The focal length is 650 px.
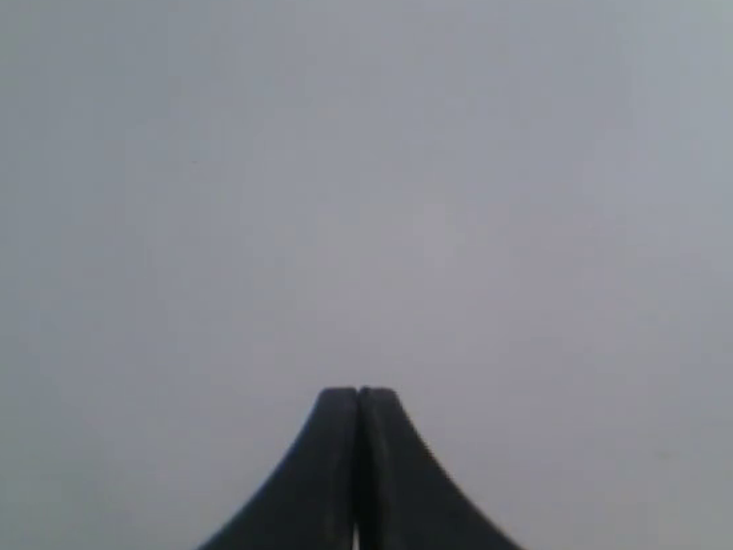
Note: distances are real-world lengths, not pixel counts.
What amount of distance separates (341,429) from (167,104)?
1.859 ft

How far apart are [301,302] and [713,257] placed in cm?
37.2

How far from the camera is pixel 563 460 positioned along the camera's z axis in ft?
2.093

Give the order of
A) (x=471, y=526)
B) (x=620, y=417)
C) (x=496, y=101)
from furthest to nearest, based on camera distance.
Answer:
(x=620, y=417) → (x=496, y=101) → (x=471, y=526)

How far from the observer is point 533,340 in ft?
2.030

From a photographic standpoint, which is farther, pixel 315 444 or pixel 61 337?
pixel 61 337

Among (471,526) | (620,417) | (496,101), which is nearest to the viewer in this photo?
(471,526)

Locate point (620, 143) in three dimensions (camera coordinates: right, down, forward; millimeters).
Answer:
(221, -115, 575)

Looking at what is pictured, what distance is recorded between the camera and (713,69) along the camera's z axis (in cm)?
55.8

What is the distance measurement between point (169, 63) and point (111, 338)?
10.83 inches

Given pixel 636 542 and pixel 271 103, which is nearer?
pixel 271 103

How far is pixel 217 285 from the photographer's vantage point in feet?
2.087

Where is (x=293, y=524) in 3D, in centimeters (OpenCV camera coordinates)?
(-0.8, 2.8, 7.4)

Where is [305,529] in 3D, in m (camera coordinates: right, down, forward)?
(-0.007, 0.028, 0.073)

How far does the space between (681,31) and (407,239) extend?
28.9cm

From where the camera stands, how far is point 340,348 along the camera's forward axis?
63.8 centimetres

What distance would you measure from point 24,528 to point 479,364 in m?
0.512

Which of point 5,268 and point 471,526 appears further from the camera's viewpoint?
point 5,268

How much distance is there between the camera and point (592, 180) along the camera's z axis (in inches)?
22.95

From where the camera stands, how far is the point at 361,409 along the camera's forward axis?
0.105 meters

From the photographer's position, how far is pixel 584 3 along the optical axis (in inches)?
21.94

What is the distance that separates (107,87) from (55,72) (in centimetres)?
5.1

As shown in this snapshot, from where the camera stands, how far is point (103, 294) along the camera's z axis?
648mm
